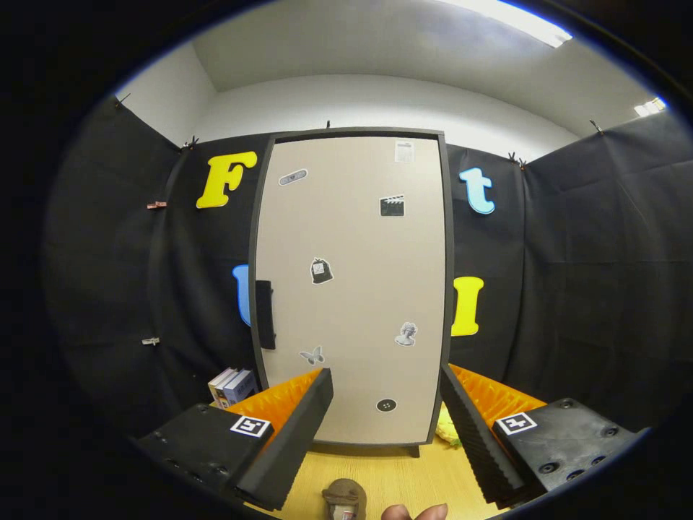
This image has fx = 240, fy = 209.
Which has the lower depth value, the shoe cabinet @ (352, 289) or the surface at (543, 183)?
The shoe cabinet @ (352, 289)
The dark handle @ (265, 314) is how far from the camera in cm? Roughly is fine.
Approximately 43 centimeters
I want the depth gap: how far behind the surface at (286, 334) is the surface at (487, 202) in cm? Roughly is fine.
Approximately 52 centimeters
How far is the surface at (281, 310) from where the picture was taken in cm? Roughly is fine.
Approximately 44 centimeters
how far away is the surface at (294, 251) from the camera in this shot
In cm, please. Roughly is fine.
Approximately 44 centimeters
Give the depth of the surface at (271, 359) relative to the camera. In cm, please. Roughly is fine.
Approximately 44 centimeters
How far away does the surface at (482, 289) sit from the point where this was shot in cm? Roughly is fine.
Approximately 96 centimeters
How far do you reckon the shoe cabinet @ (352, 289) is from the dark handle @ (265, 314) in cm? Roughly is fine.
Approximately 18 centimeters
